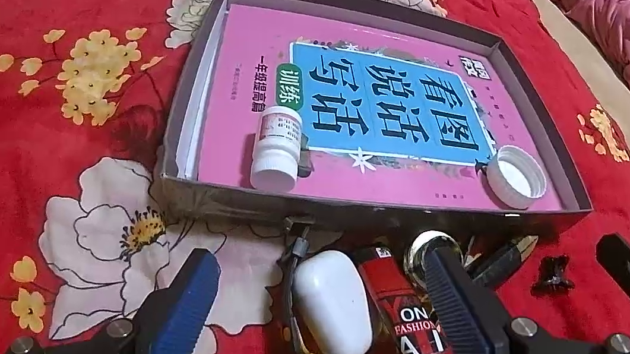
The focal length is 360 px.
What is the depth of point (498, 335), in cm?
7.0
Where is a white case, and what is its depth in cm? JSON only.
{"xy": [333, 304], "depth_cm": 16.7}
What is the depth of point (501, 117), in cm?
31.3
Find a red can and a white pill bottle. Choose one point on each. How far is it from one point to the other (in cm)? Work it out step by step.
Red can: at (411, 313), depth: about 16.8 cm
White pill bottle: at (276, 147), depth: about 19.5 cm
Difference across the image: about 10.9 cm
Depth difference = 19.5 - 16.8 = 2.7 cm
Straight-line distance = sqrt(difference across the image^2 + depth difference^2) = sqrt(10.9^2 + 2.7^2) = 11.2 cm
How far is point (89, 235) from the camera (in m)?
0.159
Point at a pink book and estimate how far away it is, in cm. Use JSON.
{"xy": [376, 94], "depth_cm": 28.0}
